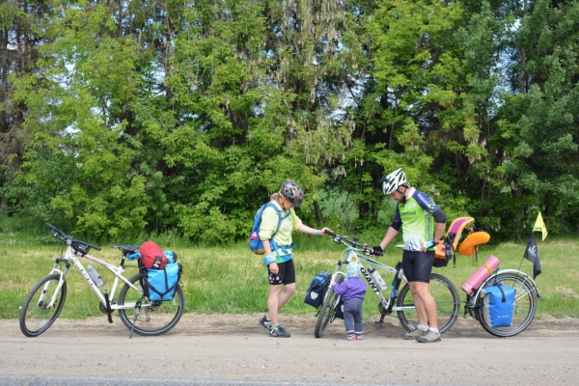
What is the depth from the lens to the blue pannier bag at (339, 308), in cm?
814.8
